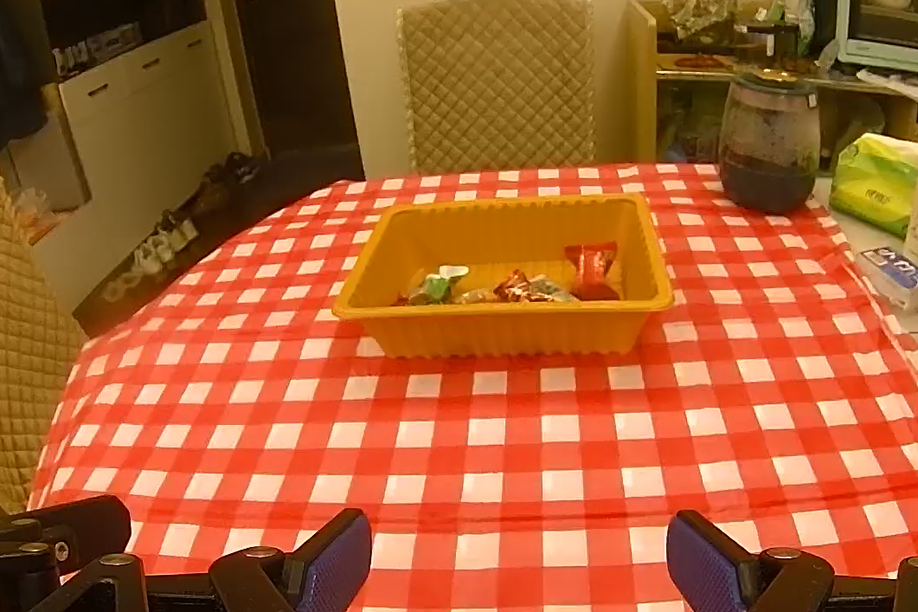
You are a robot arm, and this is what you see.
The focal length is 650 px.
**Question:** Distance between the dark red snack packet located at (590, 261) and the green tissue pack located at (874, 175) please
Roughly is fine. Don't use digits.
**Answer:** Four hundred twelve millimetres.

**Question:** The orange tray — how long is it? Roughly is fine. Don't use digits.
**Answer:** Two hundred seventy-three millimetres.

**Question:** Figure out whether the dark red snack packet located at (590, 261) or the green tissue pack is nearer the camera.
**Answer:** The dark red snack packet.

